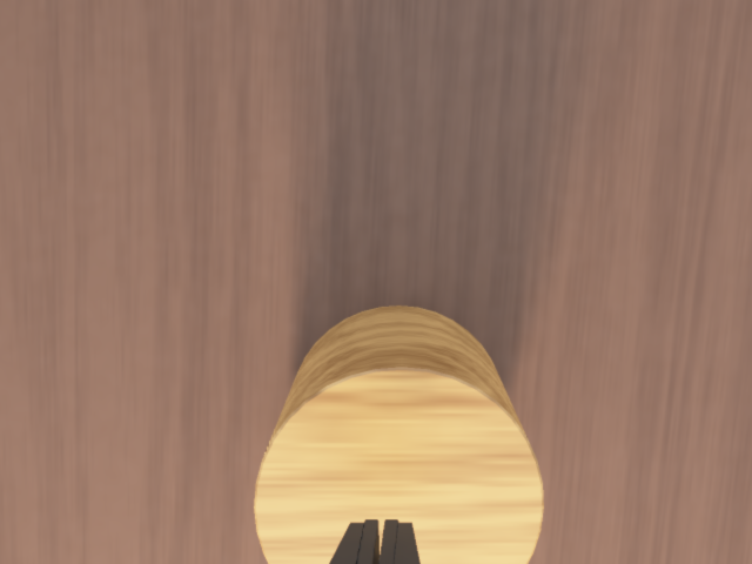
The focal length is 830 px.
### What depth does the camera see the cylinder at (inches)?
6.3

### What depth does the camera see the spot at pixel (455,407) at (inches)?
6.3

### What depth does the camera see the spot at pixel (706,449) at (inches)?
9.0

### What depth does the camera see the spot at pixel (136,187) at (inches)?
8.3

